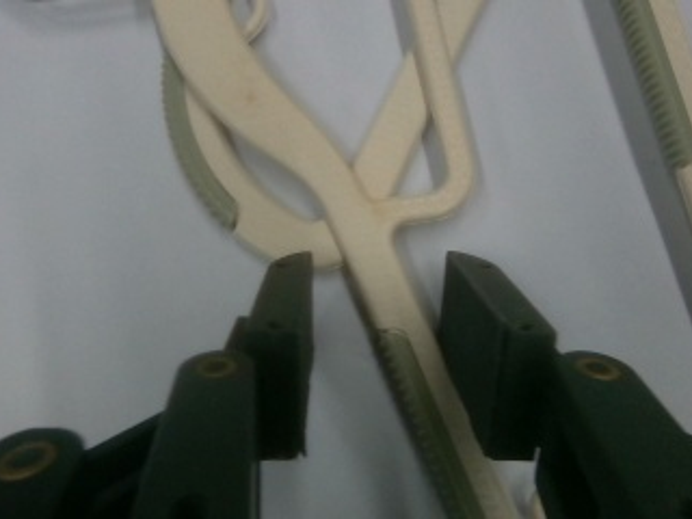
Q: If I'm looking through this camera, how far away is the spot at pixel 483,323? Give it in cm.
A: Around 7.5 cm
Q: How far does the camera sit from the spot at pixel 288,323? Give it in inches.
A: Around 2.8 in
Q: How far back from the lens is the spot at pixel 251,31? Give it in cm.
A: Around 10.6 cm
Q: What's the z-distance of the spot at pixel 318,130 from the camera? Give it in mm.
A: Around 97 mm
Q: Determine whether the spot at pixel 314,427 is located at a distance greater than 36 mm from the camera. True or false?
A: True
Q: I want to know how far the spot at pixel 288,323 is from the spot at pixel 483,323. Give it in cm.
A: Around 3.1 cm
